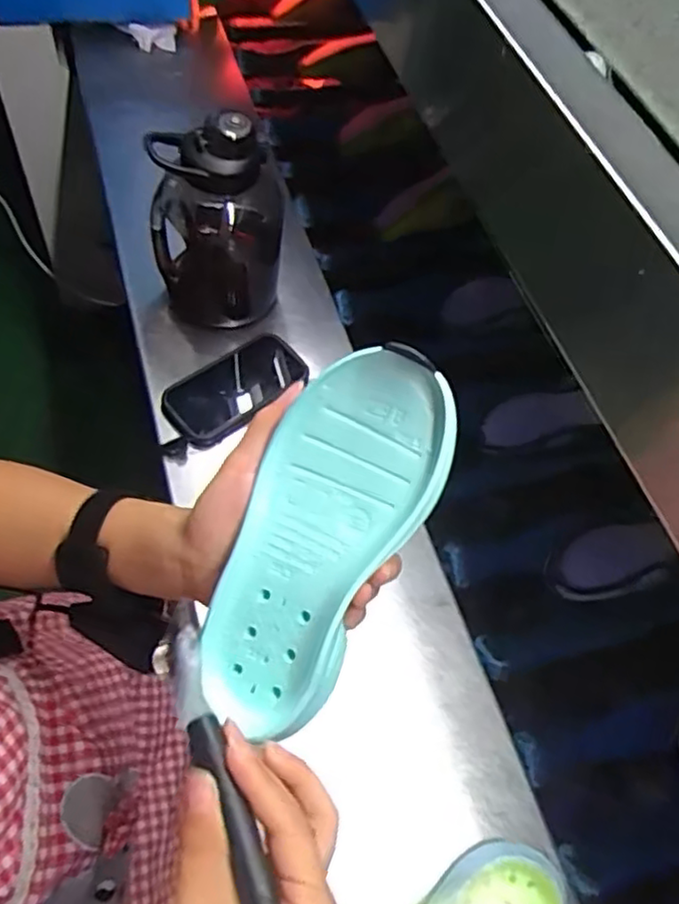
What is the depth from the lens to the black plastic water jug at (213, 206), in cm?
73.9
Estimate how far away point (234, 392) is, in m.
0.737
